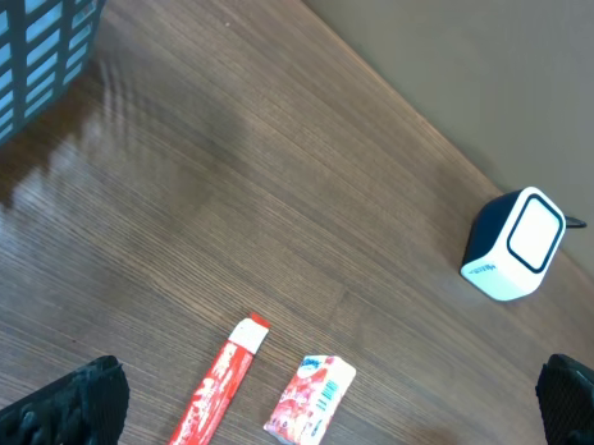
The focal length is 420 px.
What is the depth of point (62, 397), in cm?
7.4
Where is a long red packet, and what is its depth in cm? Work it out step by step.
Position in the image: (219, 385)
Endpoints: (201, 383), (230, 399)
Size in pixels = √((230 - 201)² + (399 - 383)²) = 33 px
Actual size ≈ 2.7 cm
Depth = focal length × actual size / size in pixels = 420 × 2.7 / 33 = 34.4 cm
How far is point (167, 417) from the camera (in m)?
0.313
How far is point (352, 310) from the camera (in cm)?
42.7
